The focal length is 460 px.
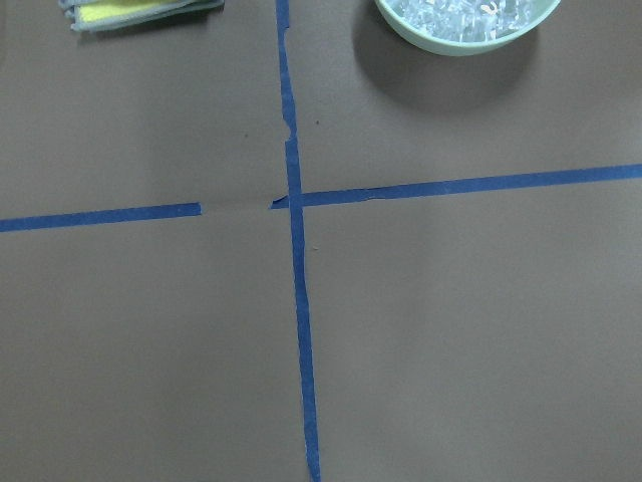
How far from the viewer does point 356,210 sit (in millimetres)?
345

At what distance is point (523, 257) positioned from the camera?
33.7cm

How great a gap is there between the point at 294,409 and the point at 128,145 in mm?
236

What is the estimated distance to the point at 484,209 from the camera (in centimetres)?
34.0

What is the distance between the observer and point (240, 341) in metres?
0.345

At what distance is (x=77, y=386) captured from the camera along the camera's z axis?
0.350 meters

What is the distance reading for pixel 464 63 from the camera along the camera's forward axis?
0.346 meters

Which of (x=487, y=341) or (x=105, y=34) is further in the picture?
(x=105, y=34)

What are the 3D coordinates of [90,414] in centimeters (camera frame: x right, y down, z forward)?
(-17.4, 13.2, 34.9)

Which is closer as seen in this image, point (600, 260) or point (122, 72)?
point (600, 260)

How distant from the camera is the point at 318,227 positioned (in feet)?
1.136

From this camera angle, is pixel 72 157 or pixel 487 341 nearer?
pixel 487 341

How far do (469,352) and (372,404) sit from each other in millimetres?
80

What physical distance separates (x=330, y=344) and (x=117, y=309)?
0.535 feet

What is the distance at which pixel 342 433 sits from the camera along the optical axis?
13.33 inches

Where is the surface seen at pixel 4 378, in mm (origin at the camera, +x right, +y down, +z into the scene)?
(-243, 106, 354)

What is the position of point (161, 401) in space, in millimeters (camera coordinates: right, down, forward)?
(-121, 121, 347)

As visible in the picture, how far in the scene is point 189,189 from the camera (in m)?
0.352

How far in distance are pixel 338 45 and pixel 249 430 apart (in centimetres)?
29.5

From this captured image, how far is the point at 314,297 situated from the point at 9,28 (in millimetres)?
322

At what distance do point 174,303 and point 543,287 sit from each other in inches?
10.71
